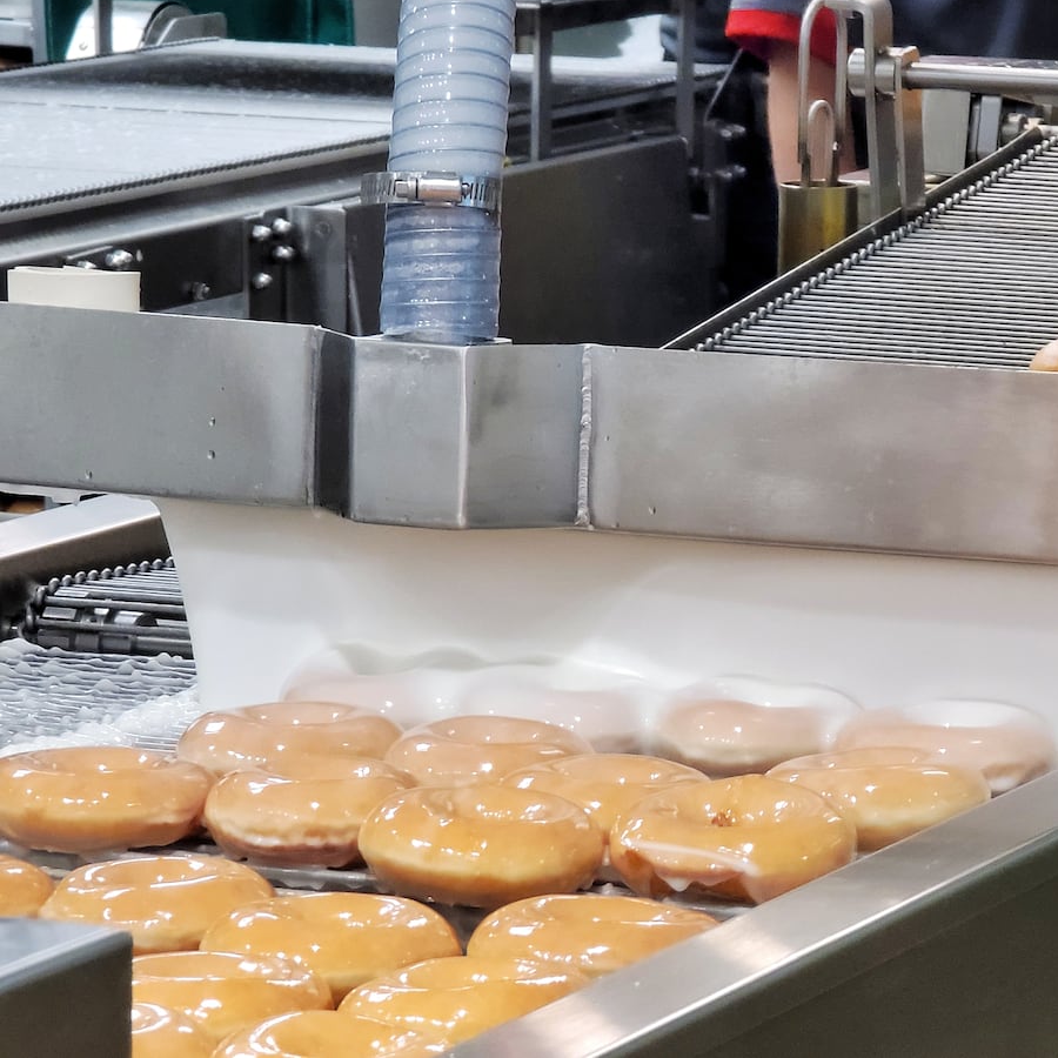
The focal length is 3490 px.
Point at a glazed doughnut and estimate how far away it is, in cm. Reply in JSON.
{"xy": [337, 935], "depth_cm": 125.0}
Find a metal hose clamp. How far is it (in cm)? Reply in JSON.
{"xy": [433, 189], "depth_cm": 153.8}
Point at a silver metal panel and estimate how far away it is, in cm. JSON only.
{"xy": [849, 450], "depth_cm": 144.4}
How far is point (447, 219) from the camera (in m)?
1.548
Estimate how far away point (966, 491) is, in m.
1.439
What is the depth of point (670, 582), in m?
1.531
